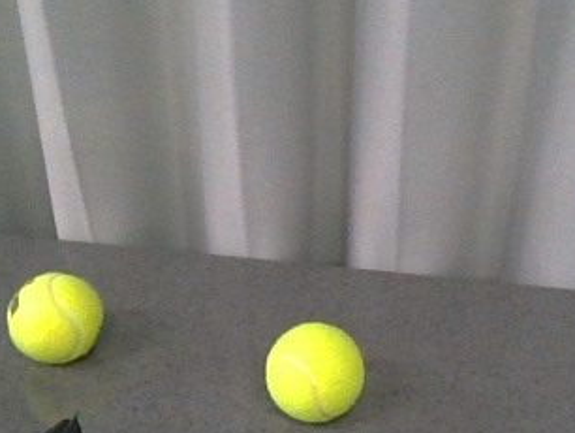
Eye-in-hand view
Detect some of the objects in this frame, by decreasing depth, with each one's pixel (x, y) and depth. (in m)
- yellow tennis ball: [55, 319], 0.537 m
- yellow tennis ball: [314, 371], 0.492 m

